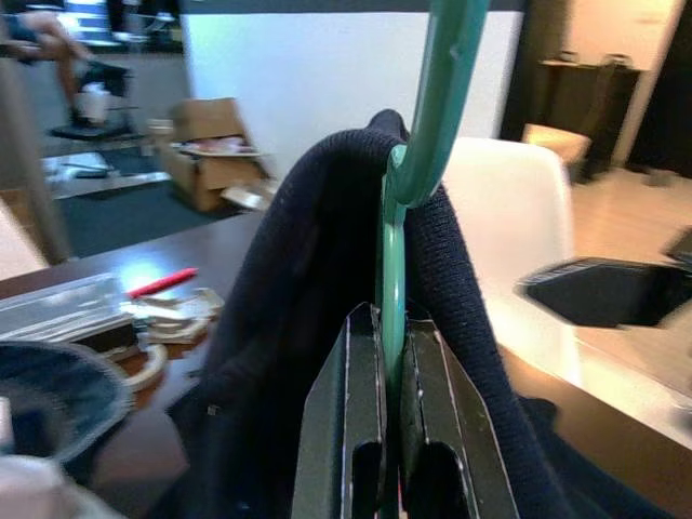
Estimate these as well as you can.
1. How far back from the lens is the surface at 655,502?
It's 29.6 centimetres away.
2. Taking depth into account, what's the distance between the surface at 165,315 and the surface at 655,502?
Best guess: 42.9 centimetres.
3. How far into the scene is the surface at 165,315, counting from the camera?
43.8 centimetres from the camera.
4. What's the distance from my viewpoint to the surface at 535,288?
Approximately 19.1 centimetres.
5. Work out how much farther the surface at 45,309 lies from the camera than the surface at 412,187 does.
The surface at 45,309 sits 32.9 centimetres further back.
